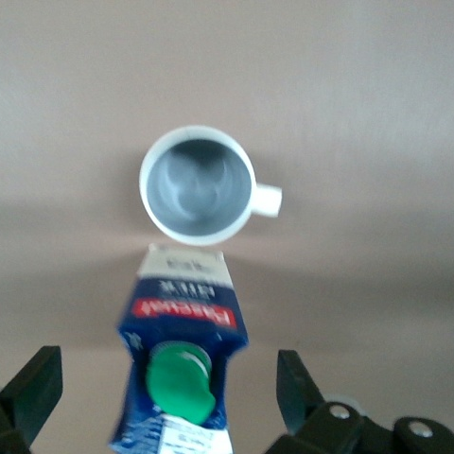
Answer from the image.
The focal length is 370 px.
Relative to the gripper, where exactly is the cup: left/right, above/below, ahead/behind?
A. 0.019 m to the right, 0.082 m up and 0.203 m forward
B. 0.019 m to the right, 0.082 m down and 0.203 m forward
Answer: A
From the wrist camera's point of view, how high or low is the smooth green plastic cap relative to the gripper's aim?
Answer: 0.010 m down
Sideways move to line up with the smooth green plastic cap, please.
Answer: 0.003 m to the right
What distance along the pointing axis separates the jaws from the smooth green plastic cap?
Answer: 0.015 m
